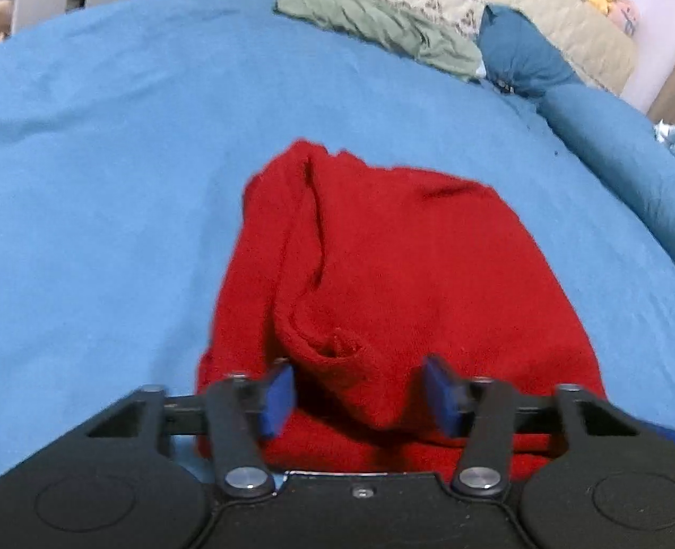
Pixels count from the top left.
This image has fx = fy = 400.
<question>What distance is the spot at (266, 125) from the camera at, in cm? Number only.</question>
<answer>35.6</answer>
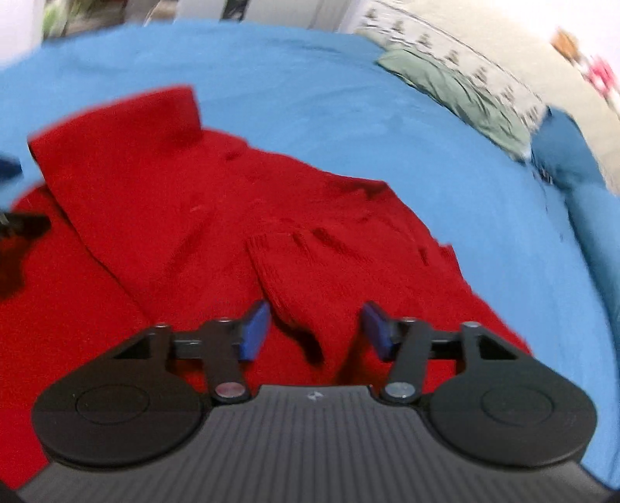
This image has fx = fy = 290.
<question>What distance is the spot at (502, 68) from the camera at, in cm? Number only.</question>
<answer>93.2</answer>
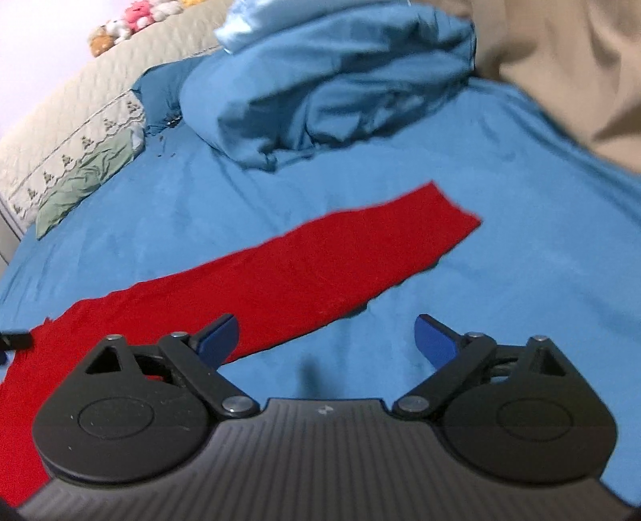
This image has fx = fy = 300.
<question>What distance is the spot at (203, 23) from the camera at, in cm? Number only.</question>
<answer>113.5</answer>
